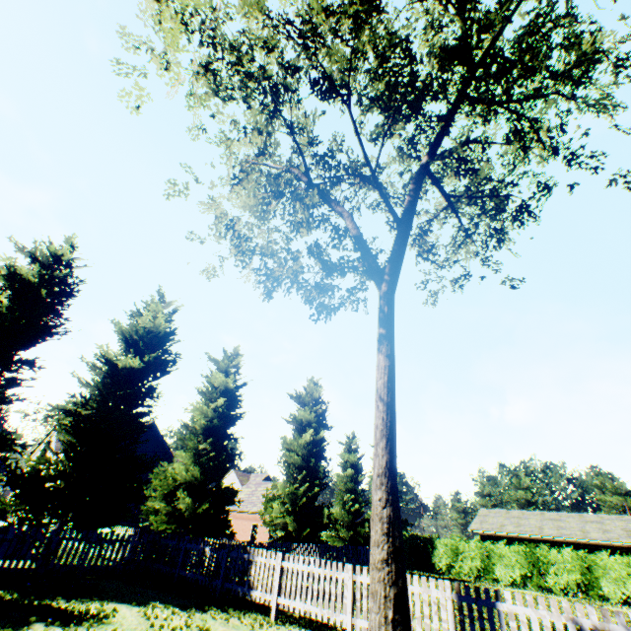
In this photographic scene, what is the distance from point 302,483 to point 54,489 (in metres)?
17.1

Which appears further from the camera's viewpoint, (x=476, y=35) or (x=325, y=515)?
(x=325, y=515)

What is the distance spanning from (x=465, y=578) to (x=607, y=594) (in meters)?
8.97

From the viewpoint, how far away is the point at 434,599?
6.91 metres

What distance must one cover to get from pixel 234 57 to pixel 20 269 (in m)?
12.1

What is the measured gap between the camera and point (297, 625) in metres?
8.51

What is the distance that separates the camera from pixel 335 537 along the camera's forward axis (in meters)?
27.9

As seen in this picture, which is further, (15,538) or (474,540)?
(474,540)

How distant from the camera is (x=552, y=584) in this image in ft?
75.0

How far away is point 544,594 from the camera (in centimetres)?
2125

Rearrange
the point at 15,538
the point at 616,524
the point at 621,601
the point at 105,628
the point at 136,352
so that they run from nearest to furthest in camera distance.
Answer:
the point at 105,628, the point at 15,538, the point at 136,352, the point at 621,601, the point at 616,524

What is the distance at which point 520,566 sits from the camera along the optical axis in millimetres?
24266

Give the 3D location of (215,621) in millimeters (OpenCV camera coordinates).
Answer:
(-2536, 7759, 7996)

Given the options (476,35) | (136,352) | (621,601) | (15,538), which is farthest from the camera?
(621,601)

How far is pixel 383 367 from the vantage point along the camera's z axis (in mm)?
8453

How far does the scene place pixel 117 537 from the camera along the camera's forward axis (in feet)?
38.6

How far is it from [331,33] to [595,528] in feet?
126

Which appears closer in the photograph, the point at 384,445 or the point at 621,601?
the point at 384,445

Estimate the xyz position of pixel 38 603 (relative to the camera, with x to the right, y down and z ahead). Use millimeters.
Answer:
(-6475, 6752, 7387)

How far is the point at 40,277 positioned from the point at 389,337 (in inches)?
572

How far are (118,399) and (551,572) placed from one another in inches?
1262

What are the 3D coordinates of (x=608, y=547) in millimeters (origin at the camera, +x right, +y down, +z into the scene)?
(22705, 17973, 24422)

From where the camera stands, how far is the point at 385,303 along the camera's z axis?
9477 millimetres
